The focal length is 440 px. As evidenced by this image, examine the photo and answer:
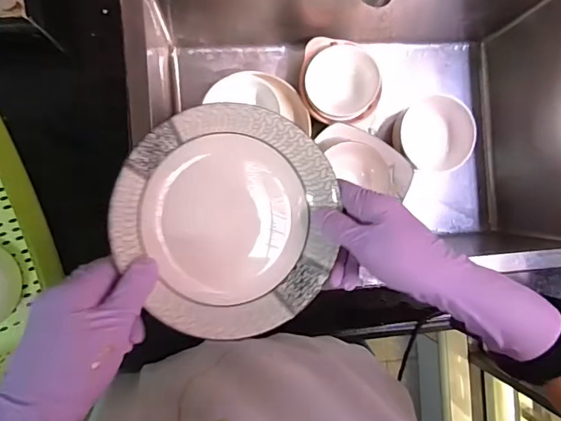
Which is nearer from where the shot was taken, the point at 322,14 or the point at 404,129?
the point at 322,14

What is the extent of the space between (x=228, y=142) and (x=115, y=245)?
0.12 m

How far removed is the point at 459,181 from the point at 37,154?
63.8cm

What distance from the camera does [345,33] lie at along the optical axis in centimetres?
72.6

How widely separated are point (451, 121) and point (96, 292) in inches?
25.17

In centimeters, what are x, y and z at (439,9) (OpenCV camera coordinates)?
(26.9, -34.0, 74.3)

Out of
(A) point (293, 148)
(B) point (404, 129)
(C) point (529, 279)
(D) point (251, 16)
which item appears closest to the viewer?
(A) point (293, 148)

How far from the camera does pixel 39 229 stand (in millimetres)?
382

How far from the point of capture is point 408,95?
29.69 inches

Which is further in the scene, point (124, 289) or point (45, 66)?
point (45, 66)

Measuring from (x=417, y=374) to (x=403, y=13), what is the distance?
3.647ft

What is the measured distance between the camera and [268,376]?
14.83 inches

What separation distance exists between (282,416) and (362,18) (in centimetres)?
62.4

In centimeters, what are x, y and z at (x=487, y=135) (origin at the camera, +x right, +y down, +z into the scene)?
(36.2, -13.1, 76.8)

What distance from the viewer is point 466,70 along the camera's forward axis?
769 millimetres

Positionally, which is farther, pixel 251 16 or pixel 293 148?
pixel 251 16

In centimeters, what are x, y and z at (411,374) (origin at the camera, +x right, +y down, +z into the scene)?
(42.1, 52.7, 141.3)

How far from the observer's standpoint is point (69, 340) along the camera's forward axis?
0.854 ft

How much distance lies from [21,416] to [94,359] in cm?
4.5

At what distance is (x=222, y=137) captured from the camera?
1.132ft

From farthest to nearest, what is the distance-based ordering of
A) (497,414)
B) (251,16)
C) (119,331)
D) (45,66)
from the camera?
(497,414)
(251,16)
(45,66)
(119,331)

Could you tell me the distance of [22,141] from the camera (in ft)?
1.63

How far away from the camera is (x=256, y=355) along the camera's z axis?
42.4cm
